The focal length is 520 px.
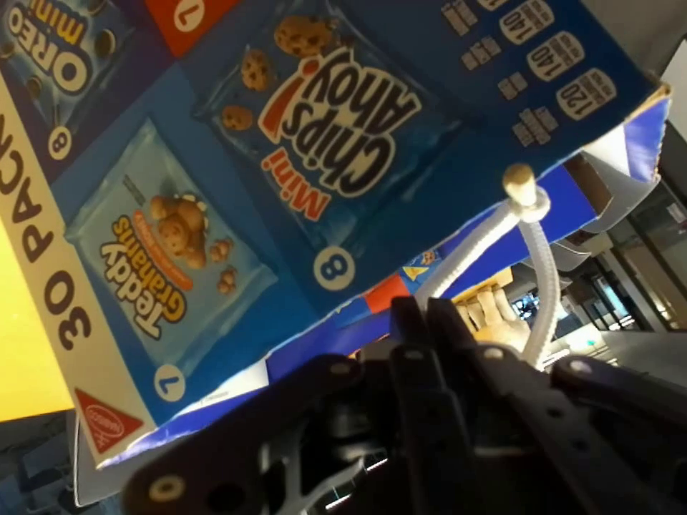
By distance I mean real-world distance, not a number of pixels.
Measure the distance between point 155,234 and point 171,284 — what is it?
2.0 centimetres

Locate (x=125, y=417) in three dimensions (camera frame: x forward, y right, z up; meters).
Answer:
(0.197, -0.083, -0.061)

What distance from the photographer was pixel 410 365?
0.123 m

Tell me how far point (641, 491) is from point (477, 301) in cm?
269.9

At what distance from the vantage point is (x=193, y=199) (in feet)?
0.606

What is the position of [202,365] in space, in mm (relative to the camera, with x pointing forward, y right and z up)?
(180, -49, -37)

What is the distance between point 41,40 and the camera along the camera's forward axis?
22.8 centimetres

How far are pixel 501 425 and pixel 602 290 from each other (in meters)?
6.838

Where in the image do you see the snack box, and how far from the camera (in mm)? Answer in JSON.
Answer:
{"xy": [298, 215], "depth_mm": 165}

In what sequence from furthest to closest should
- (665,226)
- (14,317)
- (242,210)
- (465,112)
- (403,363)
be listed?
(665,226), (14,317), (242,210), (465,112), (403,363)

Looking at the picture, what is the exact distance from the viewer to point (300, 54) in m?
0.169

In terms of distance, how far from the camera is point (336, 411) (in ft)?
0.381

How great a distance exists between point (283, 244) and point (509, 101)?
0.256ft

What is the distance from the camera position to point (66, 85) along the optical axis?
0.714 feet

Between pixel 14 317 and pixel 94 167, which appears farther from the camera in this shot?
pixel 14 317

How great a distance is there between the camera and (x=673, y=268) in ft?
17.138

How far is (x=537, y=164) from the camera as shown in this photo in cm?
13.8

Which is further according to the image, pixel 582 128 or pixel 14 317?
pixel 14 317
